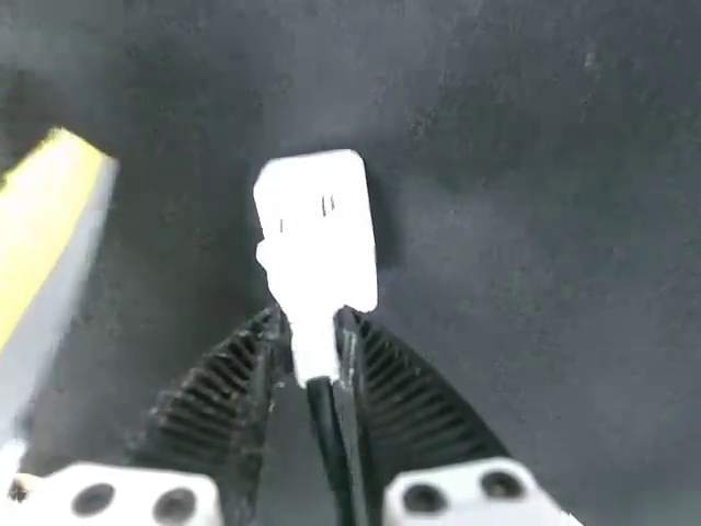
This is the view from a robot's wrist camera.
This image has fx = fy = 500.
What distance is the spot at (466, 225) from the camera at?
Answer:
about 160 mm
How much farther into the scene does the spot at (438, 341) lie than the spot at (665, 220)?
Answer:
about 30 mm
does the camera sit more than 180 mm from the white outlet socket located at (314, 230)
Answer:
no
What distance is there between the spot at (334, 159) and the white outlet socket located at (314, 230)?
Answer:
about 24 mm
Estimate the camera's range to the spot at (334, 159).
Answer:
about 141 mm
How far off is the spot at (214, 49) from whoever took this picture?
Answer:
about 132 mm
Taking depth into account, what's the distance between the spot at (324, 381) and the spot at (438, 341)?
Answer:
about 73 mm
